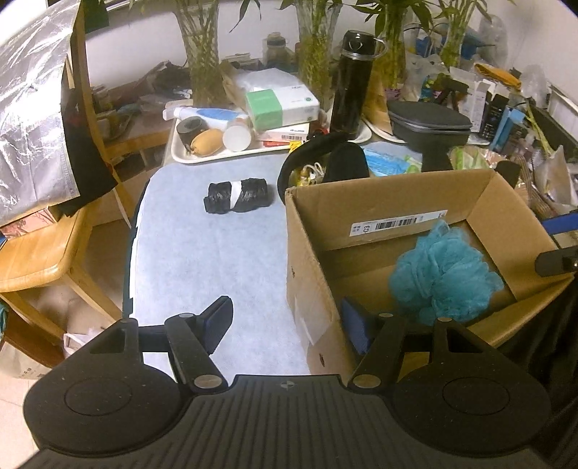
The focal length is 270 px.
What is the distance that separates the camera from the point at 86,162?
460mm

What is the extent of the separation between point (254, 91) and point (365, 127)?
261 millimetres

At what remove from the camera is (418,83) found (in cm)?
60.8

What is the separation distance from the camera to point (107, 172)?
1.793ft

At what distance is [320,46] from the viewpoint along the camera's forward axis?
481 mm

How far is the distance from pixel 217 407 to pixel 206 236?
1.138 ft

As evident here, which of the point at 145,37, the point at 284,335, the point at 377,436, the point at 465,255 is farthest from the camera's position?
the point at 145,37

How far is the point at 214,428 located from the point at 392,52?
0.778m

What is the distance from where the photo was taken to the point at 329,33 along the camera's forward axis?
1.506ft

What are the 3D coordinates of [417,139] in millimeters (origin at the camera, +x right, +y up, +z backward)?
(277, 210, -488)

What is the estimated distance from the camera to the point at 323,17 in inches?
16.50

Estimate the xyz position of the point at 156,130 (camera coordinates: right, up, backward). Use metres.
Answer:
(-0.412, 0.345, -0.725)

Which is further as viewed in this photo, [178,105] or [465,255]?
[178,105]

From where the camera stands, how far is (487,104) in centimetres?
51.6

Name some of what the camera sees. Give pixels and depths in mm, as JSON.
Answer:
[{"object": "open brown cardboard box", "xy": [361, 230], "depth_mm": 253}, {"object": "pale blue table cover", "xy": [202, 274], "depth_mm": 341}]

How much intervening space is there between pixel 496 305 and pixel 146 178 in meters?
0.991

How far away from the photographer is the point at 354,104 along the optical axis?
0.476m

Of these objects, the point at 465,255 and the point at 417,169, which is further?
the point at 417,169
